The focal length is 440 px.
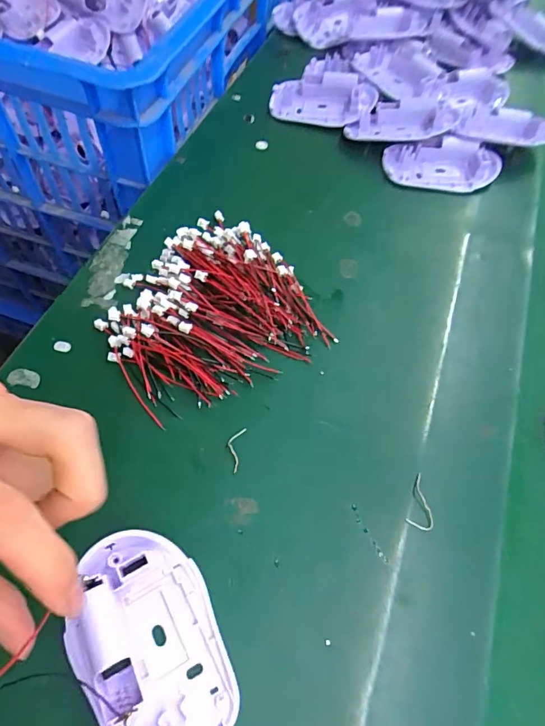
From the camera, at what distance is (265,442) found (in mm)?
257

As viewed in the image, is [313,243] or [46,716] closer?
[46,716]

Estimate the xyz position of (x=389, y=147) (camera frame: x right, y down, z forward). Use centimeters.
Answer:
(10.1, -18.6, 38.2)

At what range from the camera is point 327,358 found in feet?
0.94

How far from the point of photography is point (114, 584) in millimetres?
208

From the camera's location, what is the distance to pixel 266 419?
0.865 ft

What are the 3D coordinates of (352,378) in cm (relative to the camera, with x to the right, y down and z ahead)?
(5.1, 1.0, 28.4)

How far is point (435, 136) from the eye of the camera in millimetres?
370

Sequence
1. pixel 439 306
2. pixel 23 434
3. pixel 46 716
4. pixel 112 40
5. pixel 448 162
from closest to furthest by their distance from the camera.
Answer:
1. pixel 23 434
2. pixel 46 716
3. pixel 439 306
4. pixel 448 162
5. pixel 112 40

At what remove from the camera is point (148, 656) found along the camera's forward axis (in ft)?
0.66

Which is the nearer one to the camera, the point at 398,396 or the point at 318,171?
the point at 398,396

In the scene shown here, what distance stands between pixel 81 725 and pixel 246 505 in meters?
0.11

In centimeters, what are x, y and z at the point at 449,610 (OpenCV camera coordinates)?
(8.7, 12.2, 21.8)

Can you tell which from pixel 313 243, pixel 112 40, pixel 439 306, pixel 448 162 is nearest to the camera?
pixel 439 306

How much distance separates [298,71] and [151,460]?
0.38 metres

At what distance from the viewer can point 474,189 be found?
0.37m

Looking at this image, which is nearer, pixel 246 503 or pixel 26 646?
pixel 26 646

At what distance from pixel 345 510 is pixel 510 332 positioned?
0.553ft

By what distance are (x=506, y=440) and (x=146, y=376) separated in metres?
0.22

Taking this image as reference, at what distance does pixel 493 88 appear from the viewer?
0.42m

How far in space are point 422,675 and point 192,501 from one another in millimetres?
137

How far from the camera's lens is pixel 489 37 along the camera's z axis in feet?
1.47

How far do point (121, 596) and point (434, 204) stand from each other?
345mm
